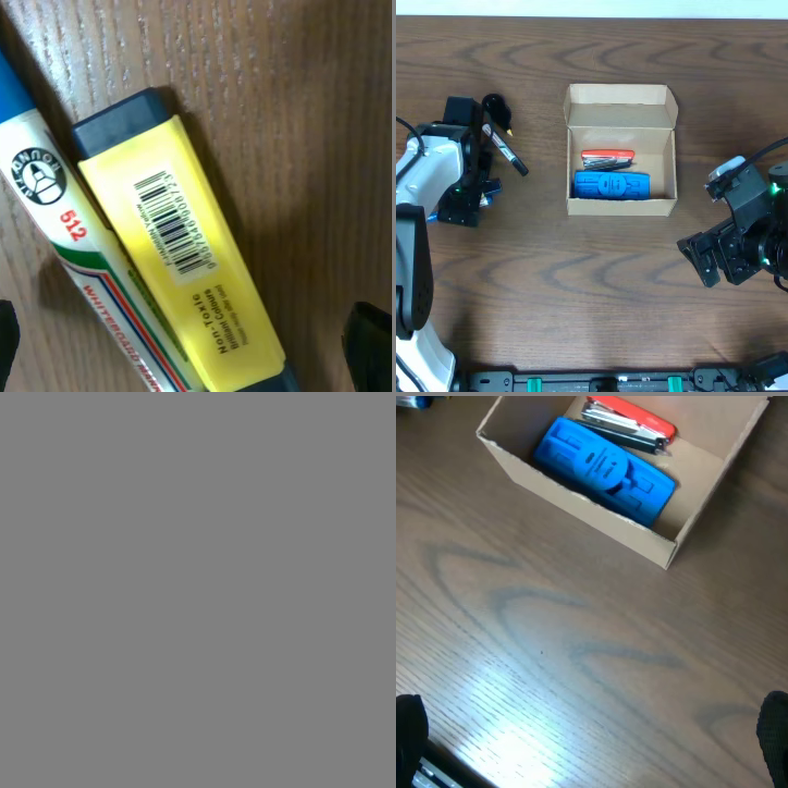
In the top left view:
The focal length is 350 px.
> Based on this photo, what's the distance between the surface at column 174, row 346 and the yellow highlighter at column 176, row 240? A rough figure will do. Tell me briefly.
Close to 32 mm.
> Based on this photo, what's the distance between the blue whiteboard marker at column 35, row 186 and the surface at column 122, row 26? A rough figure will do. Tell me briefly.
Close to 43 mm.
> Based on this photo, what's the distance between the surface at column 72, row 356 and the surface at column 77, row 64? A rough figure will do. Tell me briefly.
Close to 89 mm.
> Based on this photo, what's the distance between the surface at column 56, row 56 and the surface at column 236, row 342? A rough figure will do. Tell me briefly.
Close to 86 mm.
